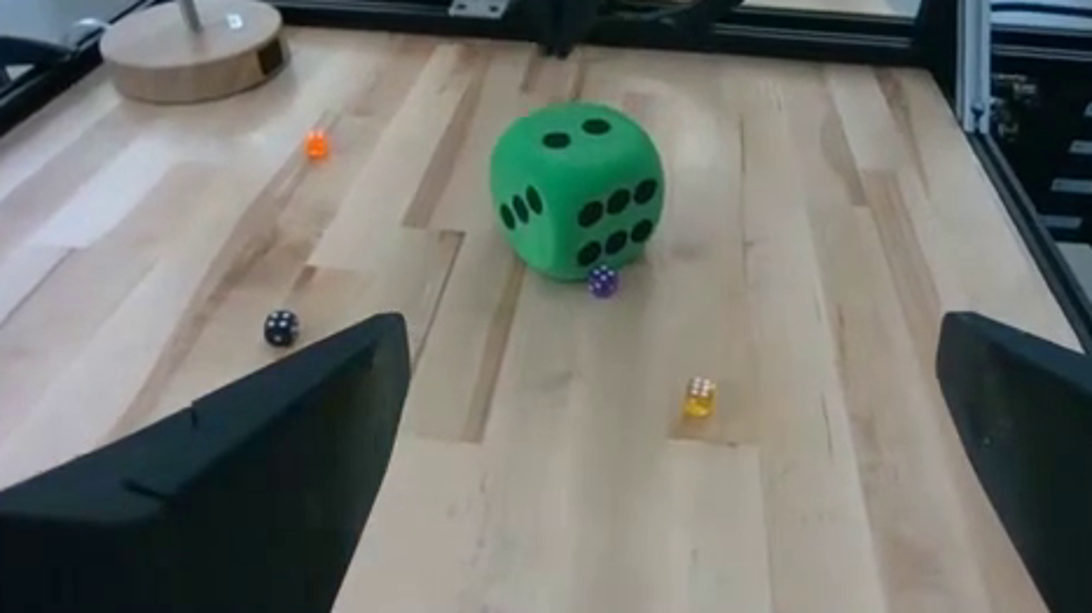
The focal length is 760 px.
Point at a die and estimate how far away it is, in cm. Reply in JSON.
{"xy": [576, 195], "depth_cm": 40.0}
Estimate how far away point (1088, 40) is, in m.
0.709
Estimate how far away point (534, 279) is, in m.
0.449
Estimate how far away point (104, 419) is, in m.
0.358
